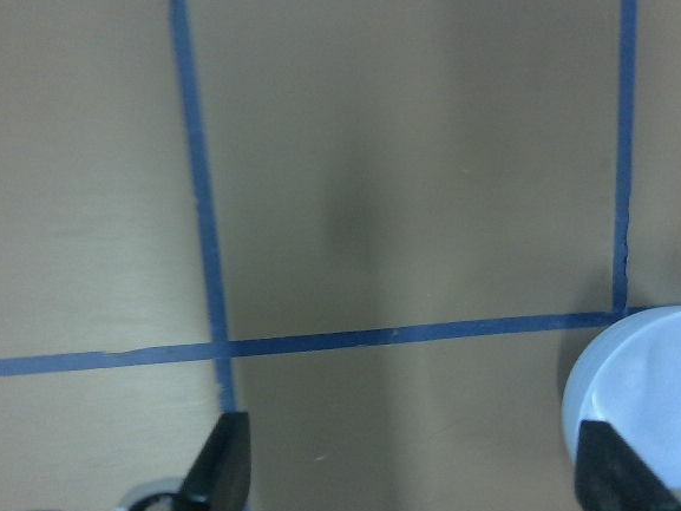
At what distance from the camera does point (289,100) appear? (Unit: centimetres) 29.9
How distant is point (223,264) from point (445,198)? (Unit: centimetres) 13.3
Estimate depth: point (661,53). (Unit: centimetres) 31.0
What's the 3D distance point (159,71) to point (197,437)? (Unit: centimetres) 21.0
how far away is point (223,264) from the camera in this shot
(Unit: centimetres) 31.3
